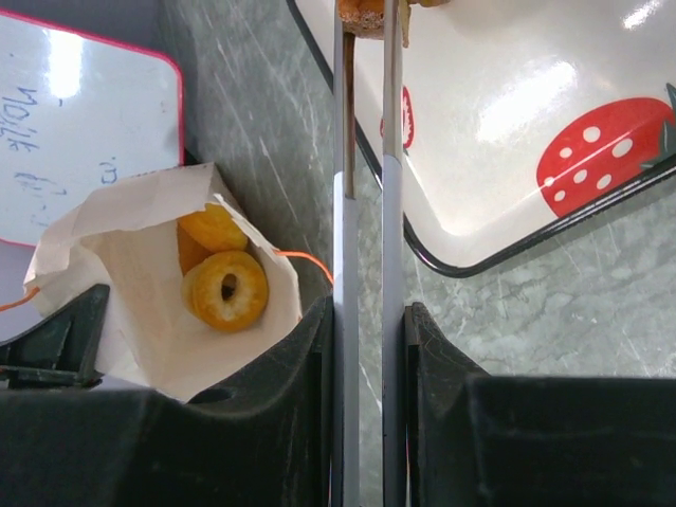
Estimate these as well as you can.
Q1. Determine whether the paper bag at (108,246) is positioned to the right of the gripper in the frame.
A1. No

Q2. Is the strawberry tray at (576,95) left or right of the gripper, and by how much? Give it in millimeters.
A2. 83 mm right

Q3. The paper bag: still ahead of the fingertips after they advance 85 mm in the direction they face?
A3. Yes

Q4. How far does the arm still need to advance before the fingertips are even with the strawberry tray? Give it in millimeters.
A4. 97 mm

